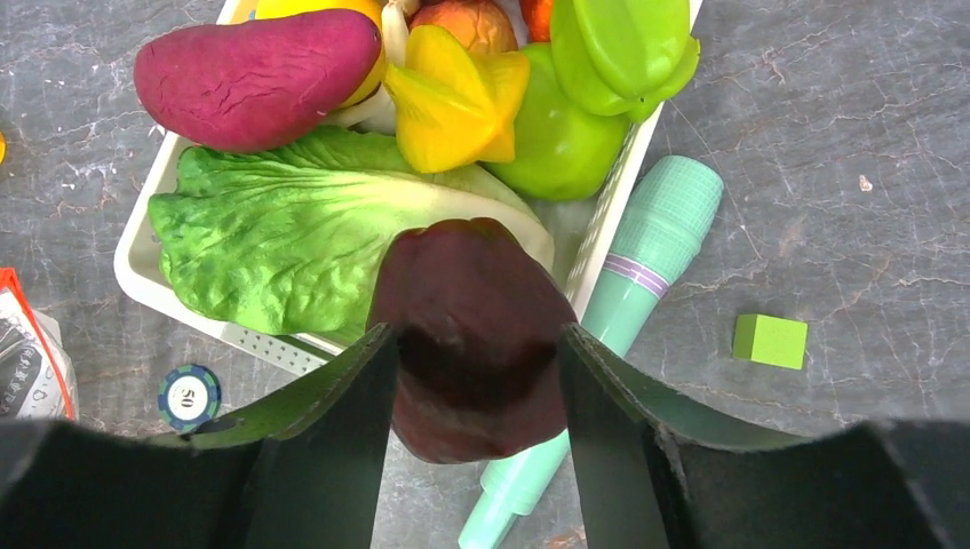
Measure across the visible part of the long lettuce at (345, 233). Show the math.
Physical size ≈ 15.8 cm
Opposite edges: (158, 262), (528, 206)
Size in the image = sqrt((528 - 158)^2 + (262 - 206)^2) = 374 px
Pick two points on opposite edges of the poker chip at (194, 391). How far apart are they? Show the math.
Physical size ≈ 4.2 cm
Opposite edges: (163, 415), (216, 376)
Size in the image = sqrt((216 - 163)^2 + (415 - 376)^2) = 66 px
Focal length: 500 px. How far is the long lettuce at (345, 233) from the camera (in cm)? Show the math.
Depth = focal length * physical size / size in the image = 500 * 15.8 / 374 = 21.1 cm
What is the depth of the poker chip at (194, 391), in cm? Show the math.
Depth = focal length * physical size / size in the image = 500 * 4.2 / 66 = 31.8 cm
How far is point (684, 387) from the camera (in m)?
0.275
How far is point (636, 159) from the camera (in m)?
0.206
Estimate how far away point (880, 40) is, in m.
0.283
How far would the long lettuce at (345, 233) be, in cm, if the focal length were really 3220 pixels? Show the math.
Depth = focal length * physical size / size in the image = 3220 * 15.8 / 374 = 136.0 cm
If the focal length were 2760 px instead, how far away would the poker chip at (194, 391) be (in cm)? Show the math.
Depth = focal length * physical size / size in the image = 2760 * 4.2 / 66 = 175.6 cm
